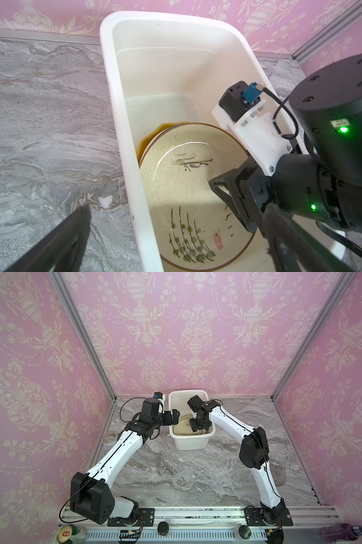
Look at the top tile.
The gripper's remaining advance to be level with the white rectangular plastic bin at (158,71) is 27.6 centimeters.
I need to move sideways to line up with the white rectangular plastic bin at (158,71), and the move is 3.1 centimeters to the left.
